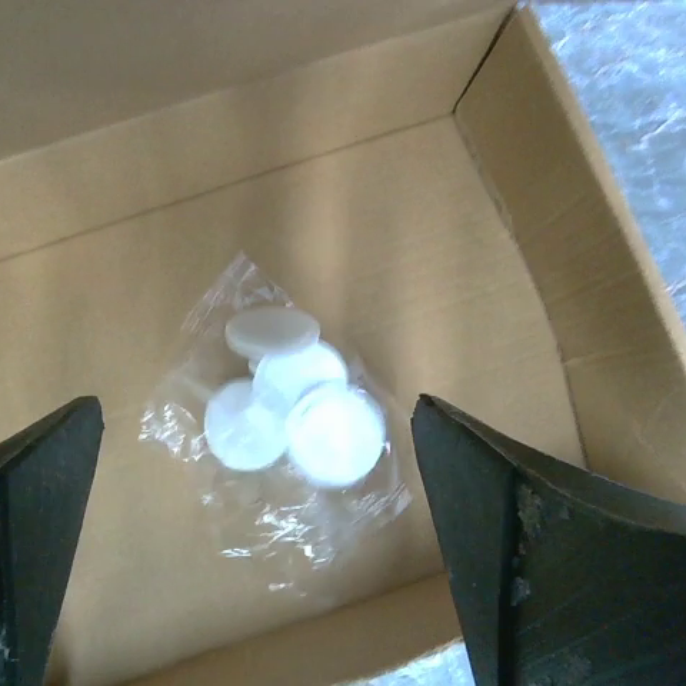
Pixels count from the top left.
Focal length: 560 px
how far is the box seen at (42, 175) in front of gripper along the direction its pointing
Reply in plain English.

Looking down the gripper's axis, the fingertips are behind the box seen at (42, 175) by 0.087 m.

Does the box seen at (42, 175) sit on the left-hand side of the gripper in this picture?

yes

